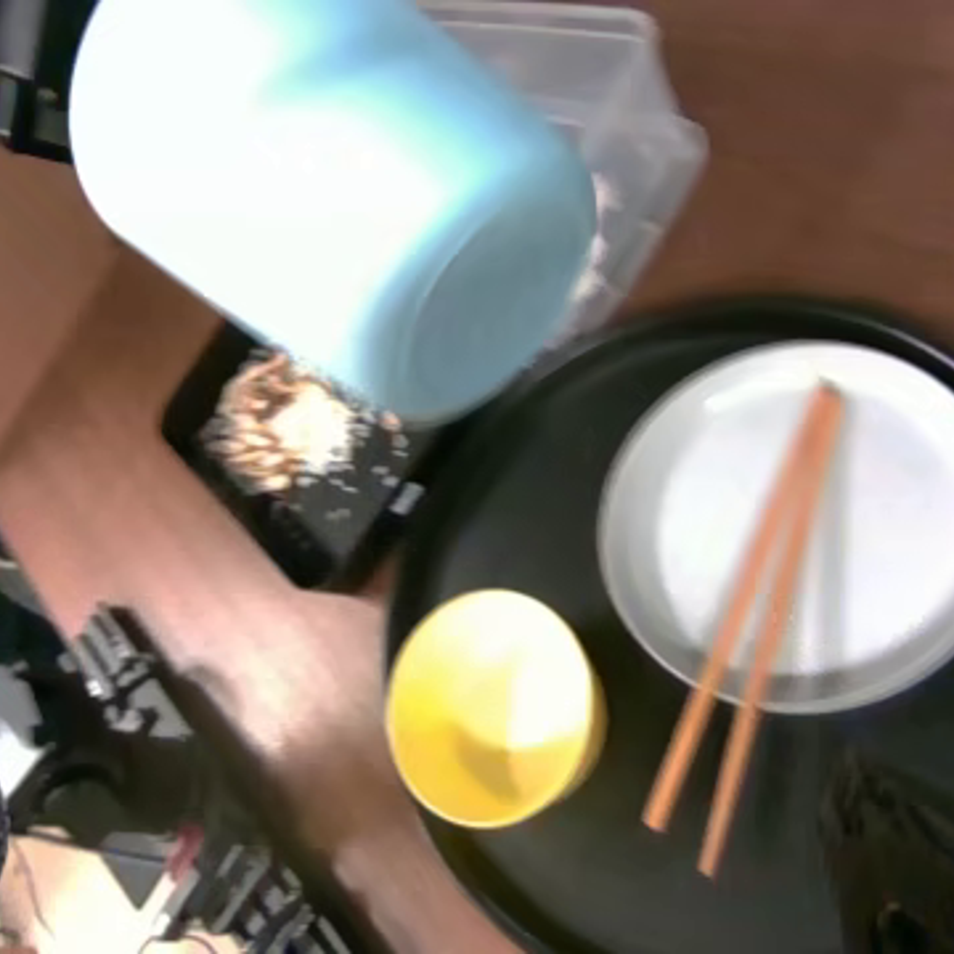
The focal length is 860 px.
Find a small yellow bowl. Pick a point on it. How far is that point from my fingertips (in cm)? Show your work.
Where the fingertips would meet: pixel (406, 791), depth: about 9.5 cm
Small yellow bowl: pixel (496, 700), depth: about 49.4 cm
Ahead = object depth - fingertip depth = 49.4 - 9.5 = 39.9 cm
Right of the fingertips: about 5.1 cm
Down from the fingertips: about 9.5 cm
Total distance = sqrt(ahead^2 + right^2 + down^2) = sqrt(39.9^2 + 5.1^2 + 9.5^2) = 41.3 cm
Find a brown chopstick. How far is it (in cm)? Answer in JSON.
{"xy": [825, 401], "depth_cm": 43.9}
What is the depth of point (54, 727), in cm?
47.1
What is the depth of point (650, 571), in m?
0.466
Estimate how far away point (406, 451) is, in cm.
60.4
